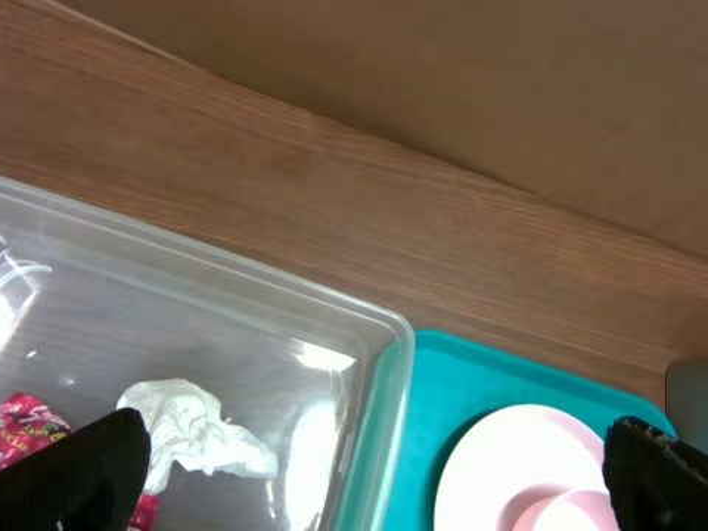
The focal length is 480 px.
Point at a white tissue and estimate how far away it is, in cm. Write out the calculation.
Position in the image: (195, 440)
Endpoints: (189, 382), (202, 470)
Size in the image = sqrt((202 - 189)**2 + (470 - 382)**2) = 89 px
True size ~ 5.8 cm
Depth = focal length * true size / size in the image = 480 * 5.8 / 89 = 31.3 cm
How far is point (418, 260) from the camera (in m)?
0.466
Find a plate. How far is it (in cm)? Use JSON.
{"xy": [527, 456], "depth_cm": 41.7}
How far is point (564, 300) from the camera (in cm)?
49.6
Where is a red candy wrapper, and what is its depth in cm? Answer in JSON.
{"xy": [25, 427], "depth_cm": 30.4}
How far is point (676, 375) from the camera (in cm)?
48.5
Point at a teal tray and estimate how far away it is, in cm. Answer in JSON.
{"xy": [474, 381], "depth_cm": 43.1}
